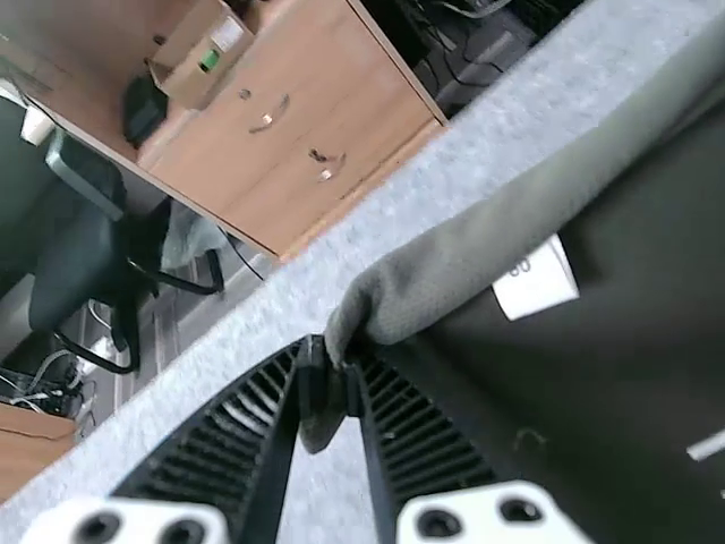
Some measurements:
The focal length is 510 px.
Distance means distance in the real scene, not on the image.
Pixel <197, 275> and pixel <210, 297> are 11 cm apart.
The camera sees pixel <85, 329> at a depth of 209 cm.
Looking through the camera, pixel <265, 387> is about 11 cm away.
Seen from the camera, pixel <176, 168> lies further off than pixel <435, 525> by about 94 cm.
